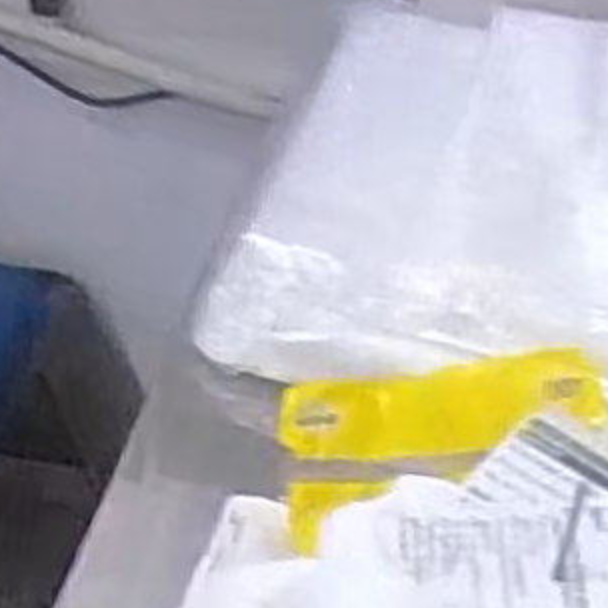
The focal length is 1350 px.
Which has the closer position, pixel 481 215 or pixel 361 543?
pixel 361 543

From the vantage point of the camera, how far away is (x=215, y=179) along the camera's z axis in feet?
3.980

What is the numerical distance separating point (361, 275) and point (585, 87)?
0.699ft

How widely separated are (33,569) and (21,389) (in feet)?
0.635

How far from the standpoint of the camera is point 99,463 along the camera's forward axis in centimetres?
126.1

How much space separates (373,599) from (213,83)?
743mm

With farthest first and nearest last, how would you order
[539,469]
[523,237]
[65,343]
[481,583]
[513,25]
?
[65,343] > [513,25] > [523,237] > [539,469] > [481,583]

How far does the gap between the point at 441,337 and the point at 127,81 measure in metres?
0.604

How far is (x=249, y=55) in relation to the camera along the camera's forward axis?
1.140 meters

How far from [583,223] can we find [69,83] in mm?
612

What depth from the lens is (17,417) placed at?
1284 mm

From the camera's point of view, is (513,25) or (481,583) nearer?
(481,583)

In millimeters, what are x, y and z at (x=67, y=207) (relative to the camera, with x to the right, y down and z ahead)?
(-219, -89, 1271)

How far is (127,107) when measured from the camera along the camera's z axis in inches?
46.27

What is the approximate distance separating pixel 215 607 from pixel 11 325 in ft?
2.788

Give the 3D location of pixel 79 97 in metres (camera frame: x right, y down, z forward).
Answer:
(-0.191, -0.175, 1.176)

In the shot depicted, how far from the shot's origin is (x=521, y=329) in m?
0.625

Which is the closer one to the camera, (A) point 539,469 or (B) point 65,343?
(A) point 539,469

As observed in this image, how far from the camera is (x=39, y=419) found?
1.286 metres

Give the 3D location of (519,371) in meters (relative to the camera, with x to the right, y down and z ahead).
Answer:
(0.093, 0.029, 0.580)

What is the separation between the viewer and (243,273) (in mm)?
659

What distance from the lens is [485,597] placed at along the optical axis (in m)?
0.456

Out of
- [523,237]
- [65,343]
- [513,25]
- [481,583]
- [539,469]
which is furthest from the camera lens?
[65,343]
